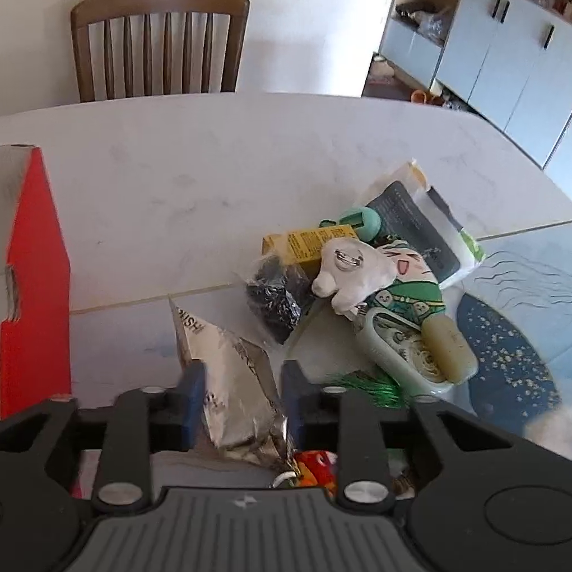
I'm curious how wide the white plush toy is.
A: 31 mm
B: 46 mm
C: 68 mm
B
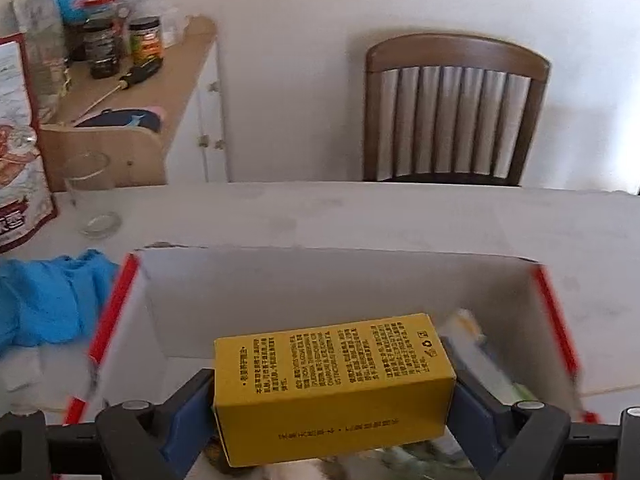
I'm curious how wide the yellow box is.
A: 37 mm
B: 140 mm
C: 19 mm
D: 72 mm
A
